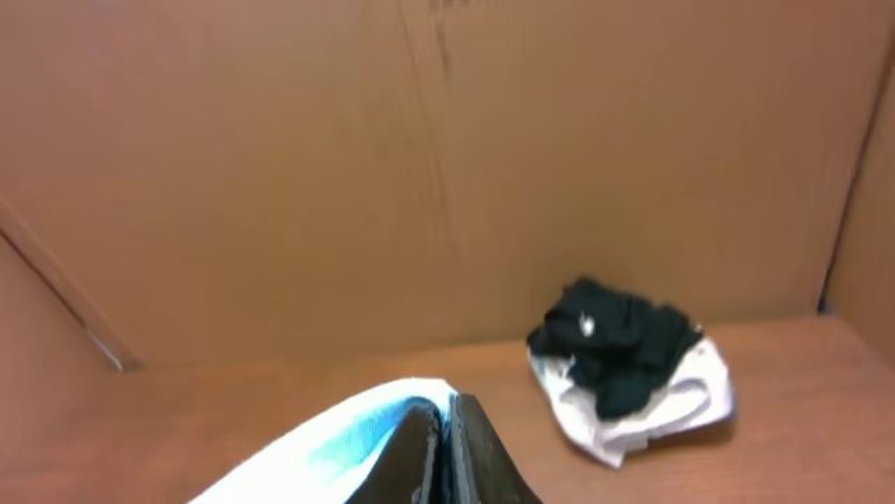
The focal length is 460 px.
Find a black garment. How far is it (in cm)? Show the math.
Position in the image: (625, 338)
Endpoints: (559, 301), (663, 383)
Size in the image = √((663 − 559)² + (383 − 301)²) = 132 px
Physical size ≈ 19.4 cm
Distance = focal length × physical size / size in the image = 460 × 19.4 / 132 = 67.6 cm
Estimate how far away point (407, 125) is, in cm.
71.5
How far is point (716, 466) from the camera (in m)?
0.63
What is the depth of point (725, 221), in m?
0.77
